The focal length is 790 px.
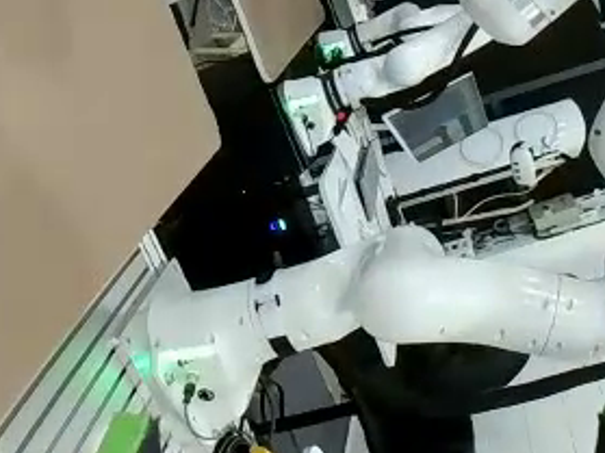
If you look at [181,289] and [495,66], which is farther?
[495,66]

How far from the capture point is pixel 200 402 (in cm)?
102.4

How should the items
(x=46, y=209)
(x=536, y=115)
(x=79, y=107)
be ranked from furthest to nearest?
1. (x=536, y=115)
2. (x=79, y=107)
3. (x=46, y=209)

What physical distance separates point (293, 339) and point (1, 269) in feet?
1.586

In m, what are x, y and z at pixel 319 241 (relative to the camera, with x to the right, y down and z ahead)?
(0.068, 0.061, 3.143)

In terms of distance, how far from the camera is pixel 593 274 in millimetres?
4295

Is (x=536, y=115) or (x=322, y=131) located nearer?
(x=322, y=131)

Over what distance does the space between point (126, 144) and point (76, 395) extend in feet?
0.931

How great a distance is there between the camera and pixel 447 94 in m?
2.912

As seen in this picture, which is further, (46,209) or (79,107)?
(79,107)

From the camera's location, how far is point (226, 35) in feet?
12.026

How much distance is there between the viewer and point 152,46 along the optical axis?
3.189ft

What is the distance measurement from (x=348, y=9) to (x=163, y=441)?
3149 millimetres

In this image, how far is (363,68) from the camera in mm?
2049

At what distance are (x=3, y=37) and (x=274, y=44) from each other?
146.0 centimetres

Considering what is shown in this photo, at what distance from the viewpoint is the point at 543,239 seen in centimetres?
481.7

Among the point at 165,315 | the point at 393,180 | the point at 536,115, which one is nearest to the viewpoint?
the point at 165,315

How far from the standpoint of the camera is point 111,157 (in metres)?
0.798

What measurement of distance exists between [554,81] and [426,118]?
210.2 cm

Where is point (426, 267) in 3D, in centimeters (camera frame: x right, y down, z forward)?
(14.1, 4.7, 88.9)

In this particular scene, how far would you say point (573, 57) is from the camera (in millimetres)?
4637

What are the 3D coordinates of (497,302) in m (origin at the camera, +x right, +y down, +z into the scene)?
(0.228, 0.090, 0.898)

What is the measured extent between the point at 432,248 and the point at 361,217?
1439mm
